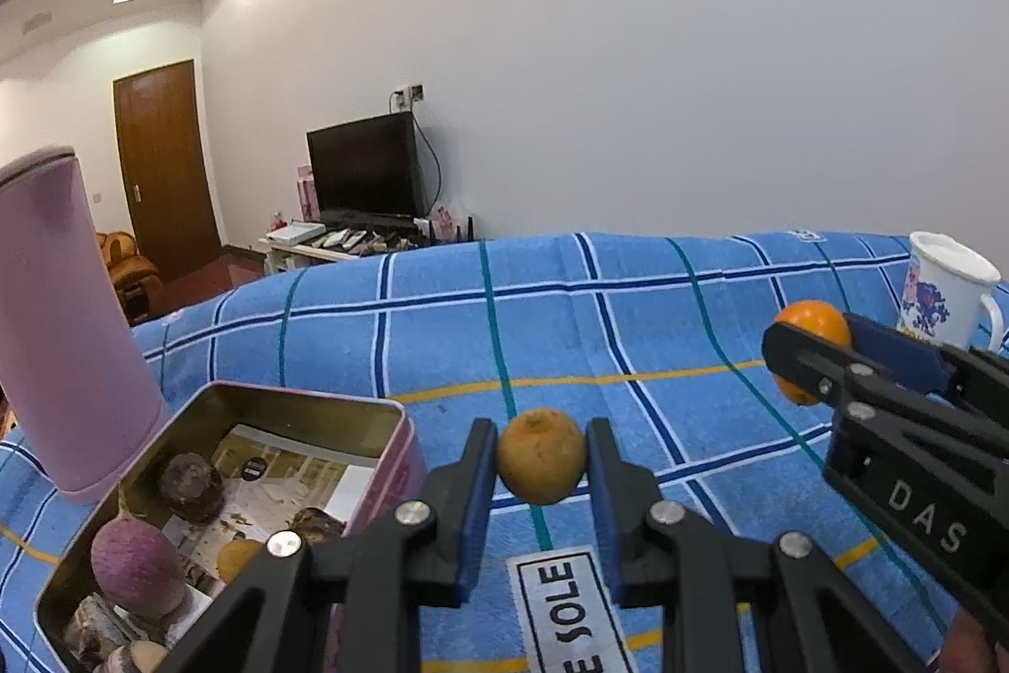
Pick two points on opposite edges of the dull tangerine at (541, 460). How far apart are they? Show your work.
Real size ≈ 2.7 cm
Opposite edges: (541, 407), (541, 506)
Apparent size = 506 − 407 = 99 px
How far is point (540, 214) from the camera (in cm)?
149.7
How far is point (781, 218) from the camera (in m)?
1.082
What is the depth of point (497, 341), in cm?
27.8
